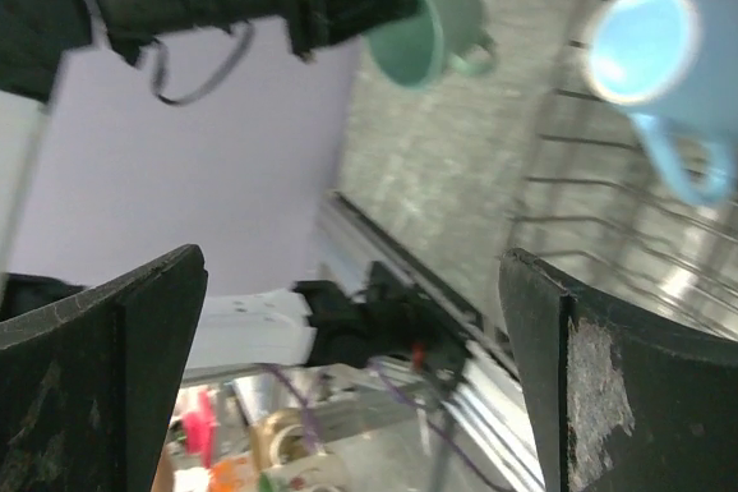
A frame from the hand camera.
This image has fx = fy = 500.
Interpolating halfway from the mint green mug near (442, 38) toward the light blue cup, is the new point to the left or right of where you started?
Right
If the light blue cup is nudged a bit to the left in the camera view, does the horizontal gap between it and the mint green mug shrink?
Yes
